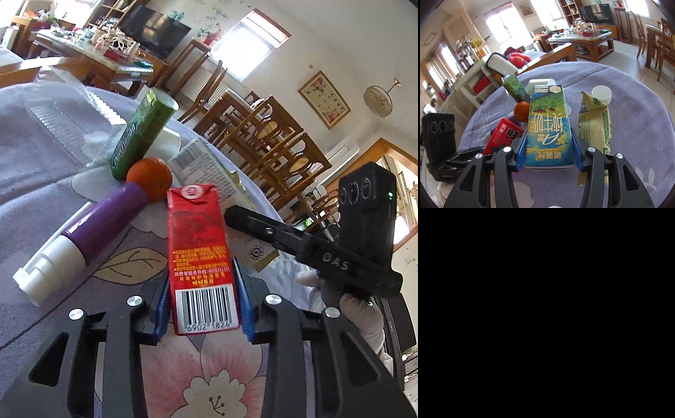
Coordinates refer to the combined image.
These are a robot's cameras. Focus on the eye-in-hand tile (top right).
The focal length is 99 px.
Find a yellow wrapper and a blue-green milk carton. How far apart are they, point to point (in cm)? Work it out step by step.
Yellow wrapper: pixel (595, 121), depth ≈ 11.2 cm
Blue-green milk carton: pixel (547, 112), depth ≈ 12.0 cm
Gap in the image plane ≈ 6.0 cm
Depth gap = 12.0 - 11.2 = 0.8 cm
Straight-line distance = sqrt(gap in the image plane^2 + depth gap^2) = sqrt(6.0^2 + 0.8^2) = 6.1 cm
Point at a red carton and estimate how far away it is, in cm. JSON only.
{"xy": [503, 136], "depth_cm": 12.2}
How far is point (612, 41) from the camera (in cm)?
139.8
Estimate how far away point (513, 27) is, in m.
2.360
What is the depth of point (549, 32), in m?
2.543
